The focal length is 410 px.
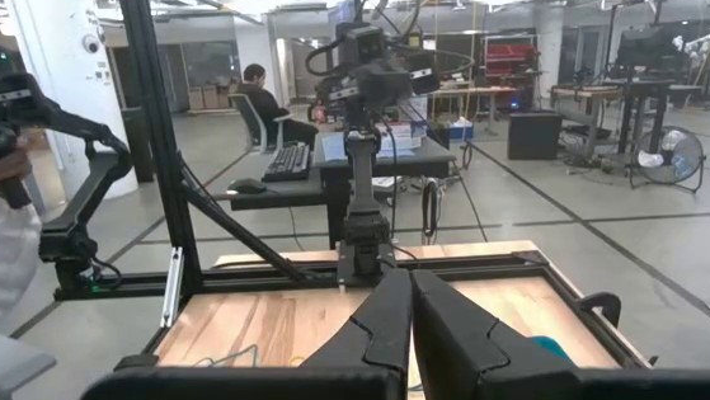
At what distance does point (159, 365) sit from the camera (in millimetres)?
647

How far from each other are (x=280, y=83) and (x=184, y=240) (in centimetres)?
363.3

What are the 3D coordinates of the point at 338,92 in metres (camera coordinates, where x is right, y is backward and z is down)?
(-0.023, -0.593, -0.153)

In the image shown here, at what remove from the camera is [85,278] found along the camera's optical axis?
856 mm

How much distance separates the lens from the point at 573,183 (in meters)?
4.090

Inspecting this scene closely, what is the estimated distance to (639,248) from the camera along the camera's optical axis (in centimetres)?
274.4

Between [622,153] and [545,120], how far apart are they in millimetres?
844

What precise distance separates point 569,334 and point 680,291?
2.197 m

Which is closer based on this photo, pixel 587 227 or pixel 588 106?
pixel 587 227

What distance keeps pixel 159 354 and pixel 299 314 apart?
0.777 feet

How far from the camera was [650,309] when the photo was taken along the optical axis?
2.105 m

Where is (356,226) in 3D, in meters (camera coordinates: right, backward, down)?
(0.003, -0.802, 0.053)

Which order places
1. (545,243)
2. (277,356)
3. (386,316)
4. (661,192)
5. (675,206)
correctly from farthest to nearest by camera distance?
(661,192)
(675,206)
(545,243)
(277,356)
(386,316)

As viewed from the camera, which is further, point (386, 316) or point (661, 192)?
point (661, 192)

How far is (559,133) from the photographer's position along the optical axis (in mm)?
4413

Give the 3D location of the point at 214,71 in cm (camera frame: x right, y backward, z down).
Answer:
(-141.3, -422.2, -128.7)

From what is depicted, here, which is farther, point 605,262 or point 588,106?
point 588,106

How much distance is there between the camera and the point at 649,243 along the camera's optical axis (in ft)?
9.257

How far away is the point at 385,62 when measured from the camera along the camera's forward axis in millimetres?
605

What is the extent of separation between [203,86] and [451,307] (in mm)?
4614

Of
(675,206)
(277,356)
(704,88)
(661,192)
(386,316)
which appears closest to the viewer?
(386,316)

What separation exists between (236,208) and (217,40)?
135.87 inches

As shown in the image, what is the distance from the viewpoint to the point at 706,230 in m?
2.936
